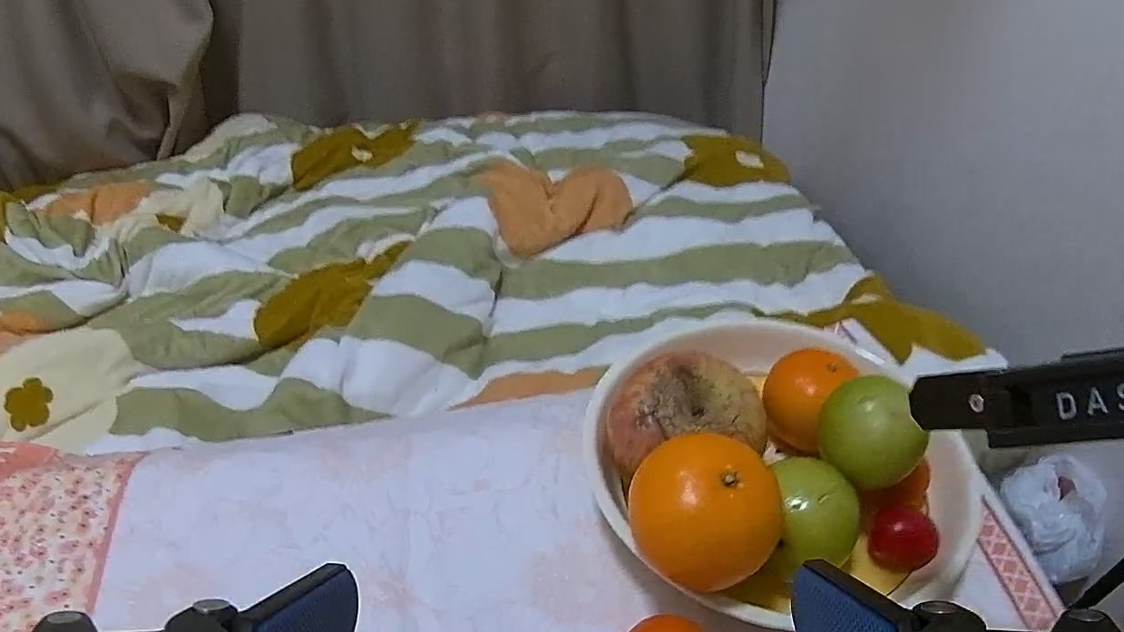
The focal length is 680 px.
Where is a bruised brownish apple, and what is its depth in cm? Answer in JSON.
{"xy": [685, 410], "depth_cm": 28.4}
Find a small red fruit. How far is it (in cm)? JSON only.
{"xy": [904, 537], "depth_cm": 28.2}
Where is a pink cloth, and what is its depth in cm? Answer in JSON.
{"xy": [440, 510], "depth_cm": 32.1}
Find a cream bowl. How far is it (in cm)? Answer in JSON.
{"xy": [962, 510], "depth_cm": 29.0}
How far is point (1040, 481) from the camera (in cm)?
67.7
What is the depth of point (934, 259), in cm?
88.5
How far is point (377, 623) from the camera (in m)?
0.28
